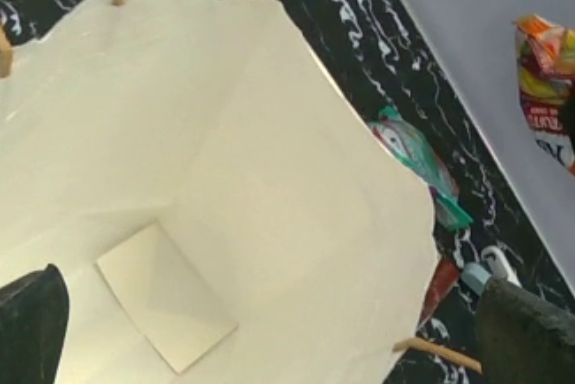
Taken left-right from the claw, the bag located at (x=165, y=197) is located 9.0 centimetres to the left.
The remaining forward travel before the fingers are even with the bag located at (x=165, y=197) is 28.5 centimetres.
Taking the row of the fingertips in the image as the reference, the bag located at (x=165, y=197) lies above it.
